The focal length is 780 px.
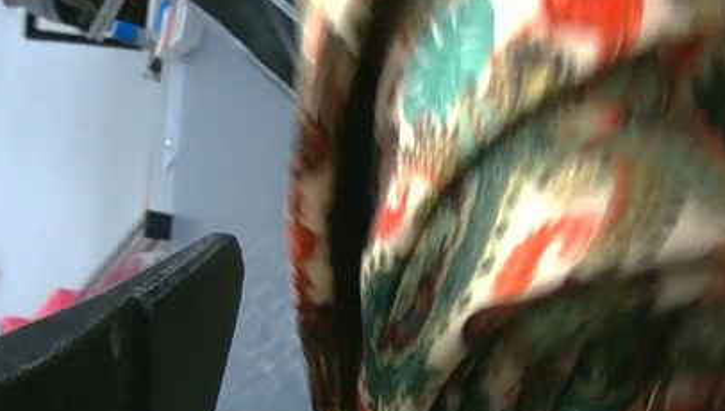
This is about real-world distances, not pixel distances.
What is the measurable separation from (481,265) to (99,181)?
2.910 m

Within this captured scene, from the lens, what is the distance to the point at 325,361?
3.83 inches

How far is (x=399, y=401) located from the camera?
0.283ft

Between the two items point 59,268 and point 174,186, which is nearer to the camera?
point 174,186

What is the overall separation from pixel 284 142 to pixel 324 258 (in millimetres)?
527

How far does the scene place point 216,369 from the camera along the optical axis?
141 millimetres

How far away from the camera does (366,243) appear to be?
8.7cm

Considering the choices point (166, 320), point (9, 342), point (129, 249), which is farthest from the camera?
point (129, 249)

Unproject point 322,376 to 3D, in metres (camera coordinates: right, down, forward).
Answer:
(-0.005, 0.021, 0.098)

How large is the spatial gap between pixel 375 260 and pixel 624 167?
0.093 feet

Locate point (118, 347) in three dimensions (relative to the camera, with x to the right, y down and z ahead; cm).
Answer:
(-3.0, 1.8, 10.4)

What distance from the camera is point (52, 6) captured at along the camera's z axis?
1936 millimetres

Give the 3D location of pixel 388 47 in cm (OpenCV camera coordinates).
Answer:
(0.3, -1.8, 8.6)

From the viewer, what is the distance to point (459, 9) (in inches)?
3.11

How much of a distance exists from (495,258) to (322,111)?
28 millimetres

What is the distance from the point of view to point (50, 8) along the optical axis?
1945 millimetres

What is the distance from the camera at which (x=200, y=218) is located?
74.9 centimetres

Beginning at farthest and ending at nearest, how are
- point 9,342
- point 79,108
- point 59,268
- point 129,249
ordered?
point 79,108, point 59,268, point 129,249, point 9,342

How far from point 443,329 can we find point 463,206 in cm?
1.2

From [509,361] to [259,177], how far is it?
57.4cm

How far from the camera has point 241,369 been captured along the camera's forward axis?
60.1 cm

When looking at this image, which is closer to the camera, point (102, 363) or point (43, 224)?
point (102, 363)
